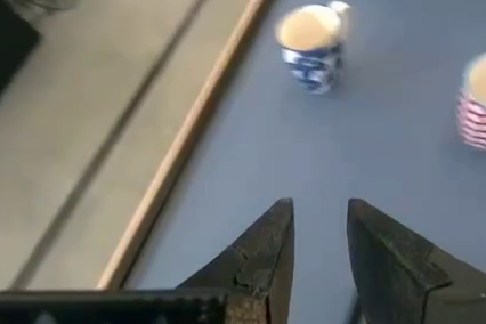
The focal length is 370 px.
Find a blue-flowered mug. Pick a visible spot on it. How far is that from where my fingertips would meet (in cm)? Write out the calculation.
Where the fingertips would meet: pixel (321, 214), depth ≈ 11.0 cm
Blue-flowered mug: pixel (313, 27), depth ≈ 50.6 cm
Forward = object depth - fingertip depth = 50.6 - 11.0 = 39.6 cm
Right of the fingertips ≈ 2.5 cm
Down from the fingertips ≈ -18.6 cm
Straight-line distance = sqrt(forward^2 + right^2 + down^2) = sqrt(39.6^2 + 2.5^2 + (-18.6)^2) = 43.8 cm
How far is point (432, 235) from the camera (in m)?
0.436
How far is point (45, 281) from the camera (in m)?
1.577
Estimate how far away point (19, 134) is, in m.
2.055
